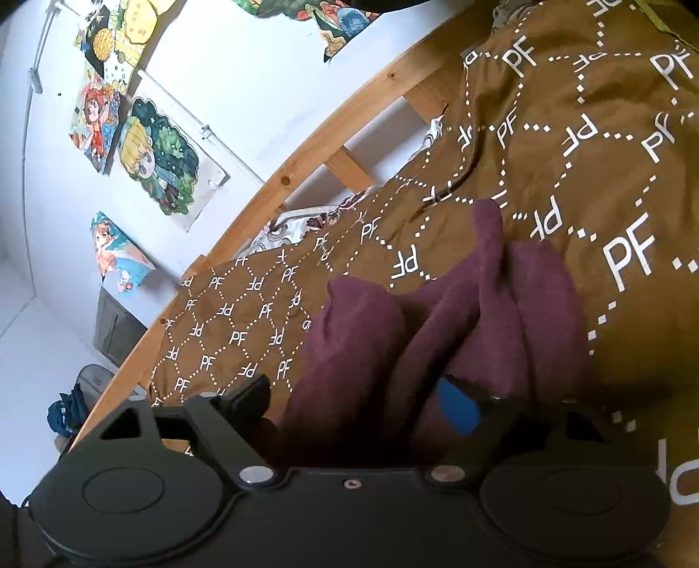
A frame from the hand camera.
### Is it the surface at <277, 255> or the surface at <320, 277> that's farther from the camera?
The surface at <277, 255>

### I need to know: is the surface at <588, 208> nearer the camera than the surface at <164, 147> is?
Yes

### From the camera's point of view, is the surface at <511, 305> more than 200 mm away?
No

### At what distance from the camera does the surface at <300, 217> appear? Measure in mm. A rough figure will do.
622 mm

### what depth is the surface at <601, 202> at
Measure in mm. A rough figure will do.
133 mm

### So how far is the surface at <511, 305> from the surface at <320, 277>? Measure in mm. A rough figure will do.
296 mm

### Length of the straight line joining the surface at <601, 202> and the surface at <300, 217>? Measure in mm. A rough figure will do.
555 mm

